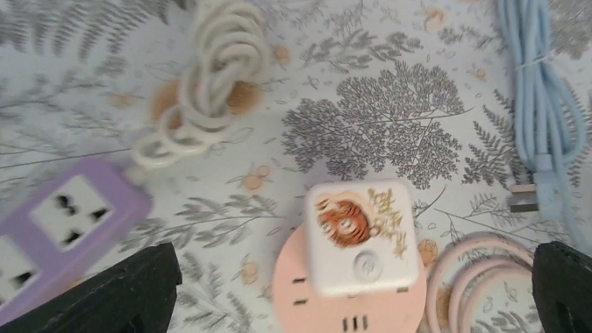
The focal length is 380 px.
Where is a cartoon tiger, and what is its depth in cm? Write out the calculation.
Pixel: (345, 223)
Edges: (330, 204), (361, 243)
Span in pixels = √((361 - 330)² + (243 - 204)²) = 50 px
Physical span ≈ 2.5 cm
Distance = focal length × physical span / span in pixels = 380 × 2.5 / 50 = 19.0 cm
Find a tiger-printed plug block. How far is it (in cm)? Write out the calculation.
Pixel: (363, 253)
Edges: (357, 181), (366, 292)
Span in pixels = √((366 - 357)² + (292 - 181)²) = 111 px
Physical span ≈ 5.5 cm
Distance = focal length × physical span / span in pixels = 380 × 5.5 / 111 = 18.8 cm
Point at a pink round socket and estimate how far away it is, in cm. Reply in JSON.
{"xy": [370, 316], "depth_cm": 23.8}
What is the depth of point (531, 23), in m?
0.333
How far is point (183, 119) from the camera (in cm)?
25.6
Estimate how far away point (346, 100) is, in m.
0.308
